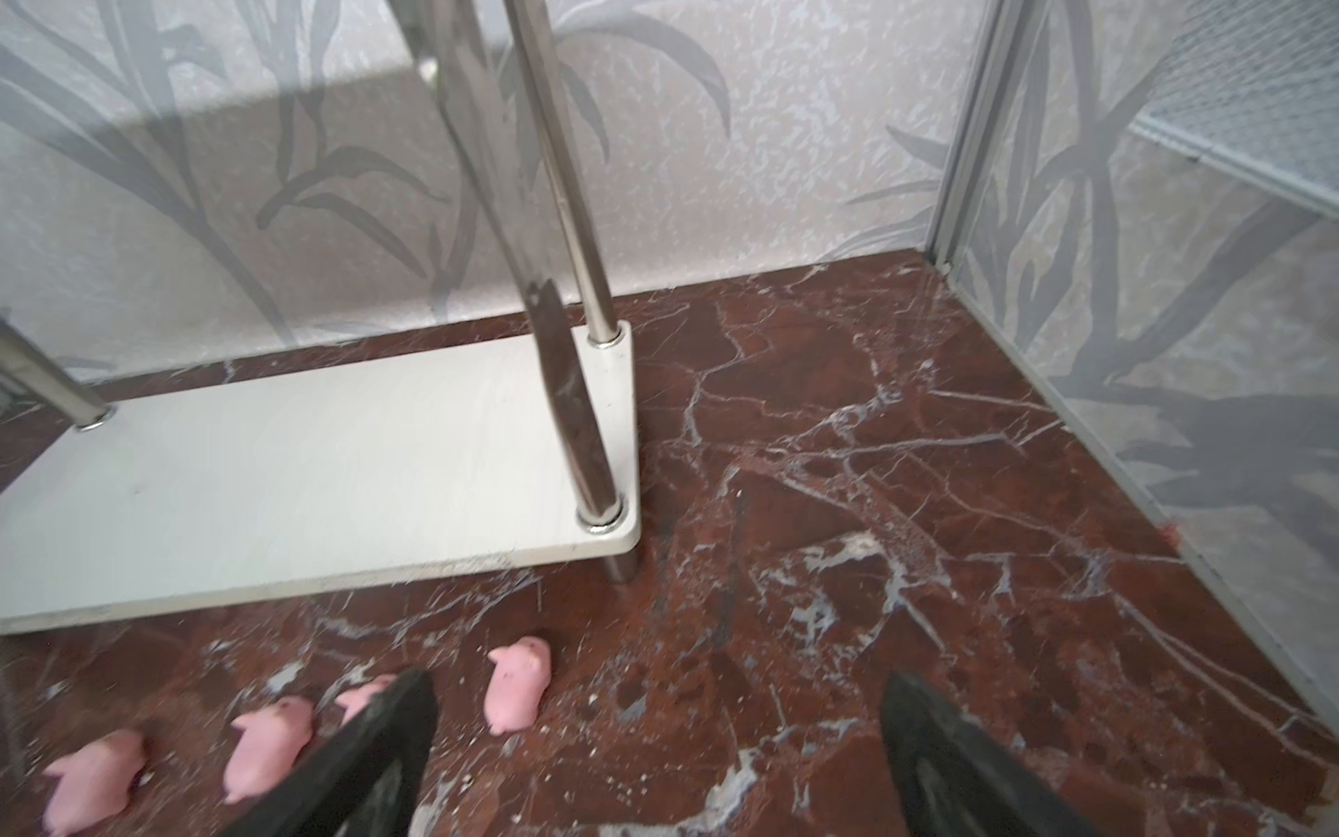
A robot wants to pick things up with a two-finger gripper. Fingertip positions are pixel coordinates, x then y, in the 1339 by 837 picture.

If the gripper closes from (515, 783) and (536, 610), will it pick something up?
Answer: Yes

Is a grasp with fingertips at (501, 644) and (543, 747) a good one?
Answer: Yes

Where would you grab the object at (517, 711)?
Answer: [[483, 689], [569, 686]]

